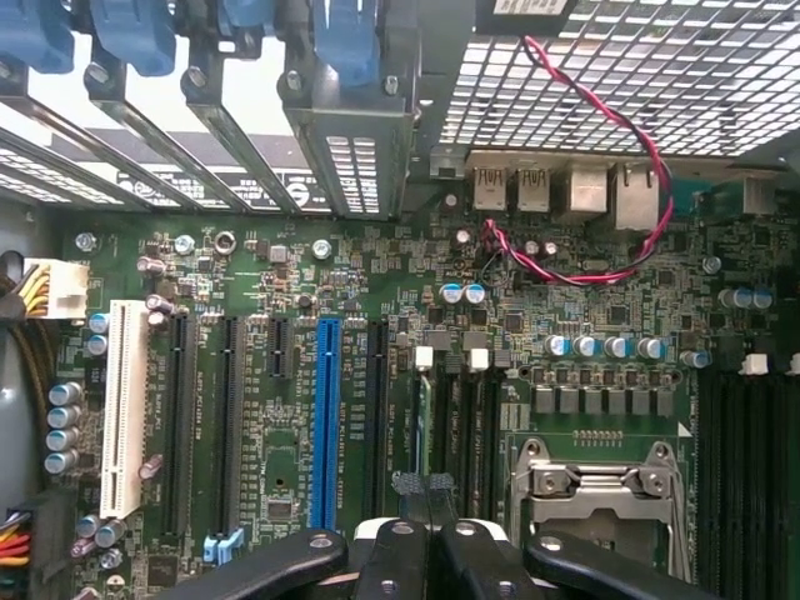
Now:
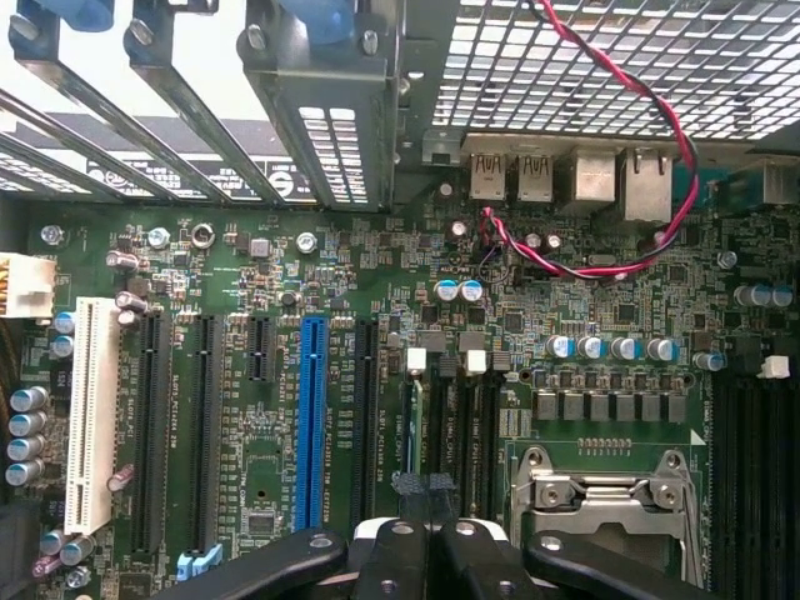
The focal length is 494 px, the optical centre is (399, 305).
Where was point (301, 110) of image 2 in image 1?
[328, 138]
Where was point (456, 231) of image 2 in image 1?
[461, 239]
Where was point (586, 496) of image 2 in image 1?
[581, 484]
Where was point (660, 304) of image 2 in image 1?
[650, 306]
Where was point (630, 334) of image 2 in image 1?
[622, 334]
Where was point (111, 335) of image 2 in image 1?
[142, 335]
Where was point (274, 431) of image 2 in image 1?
[291, 424]
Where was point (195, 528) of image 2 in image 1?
[219, 513]
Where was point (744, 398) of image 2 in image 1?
[727, 392]
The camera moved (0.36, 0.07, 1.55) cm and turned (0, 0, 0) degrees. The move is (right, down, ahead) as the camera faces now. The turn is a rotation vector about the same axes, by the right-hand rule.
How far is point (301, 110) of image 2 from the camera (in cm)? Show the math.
In image 1: (328, 138)
Lens distortion: small
Without the rotation = (328, 138) rotated by (0, 0, 0) degrees = (328, 138)
Disparity in y = 138 - 110 = 28 px
Pixels from centre = 138 - 305 = -167 px
Depth = (focal length * move down - pixels from centre * move ahead) / disparity = (494 * 0.07 - (-167) * 1.55) / 28 = (34.58 - (-258.85)) / 28 = 293.43 / 28 = 10.5 cm
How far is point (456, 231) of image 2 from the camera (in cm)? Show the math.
In image 1: (461, 239)
Lens distortion: small
Without the rotation = (461, 239) rotated by (0, 0, 0) degrees = (461, 239)
Disparity in y = 239 - 231 = 8 px, too small to triangulate
Depth: about 18.8 cm
